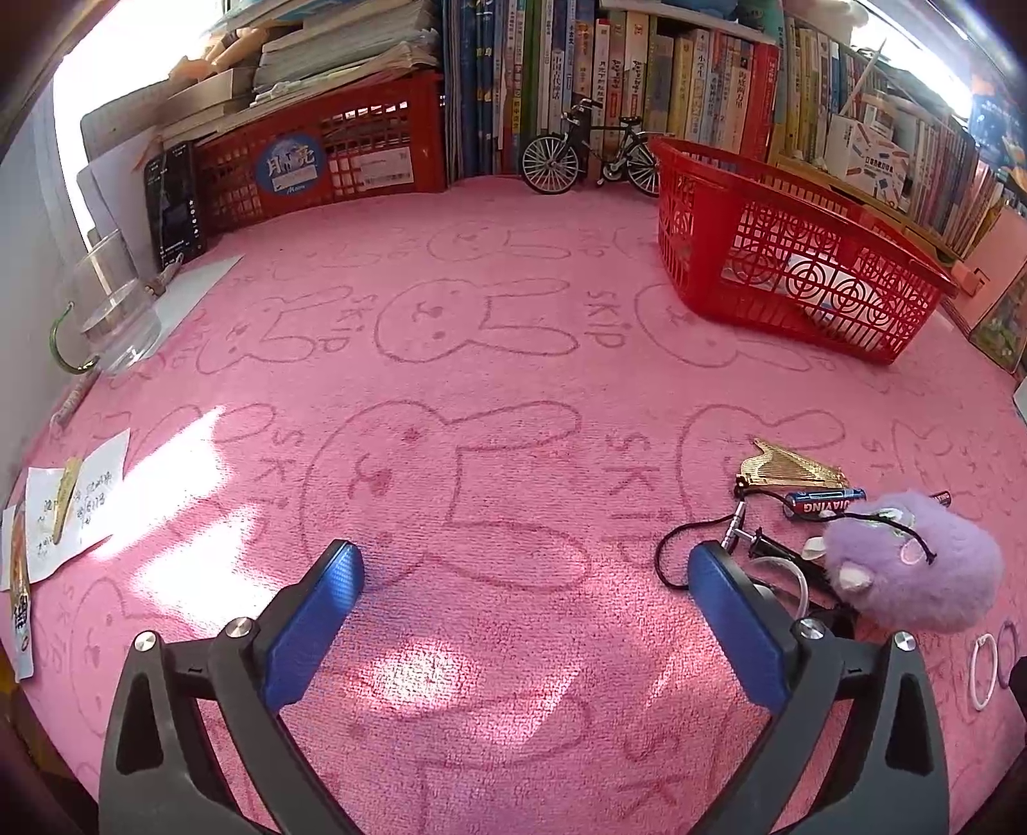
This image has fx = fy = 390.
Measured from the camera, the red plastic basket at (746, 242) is 149 mm away.
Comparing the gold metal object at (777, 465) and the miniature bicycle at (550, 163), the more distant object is the miniature bicycle.
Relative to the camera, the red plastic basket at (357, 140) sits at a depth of 304 mm.
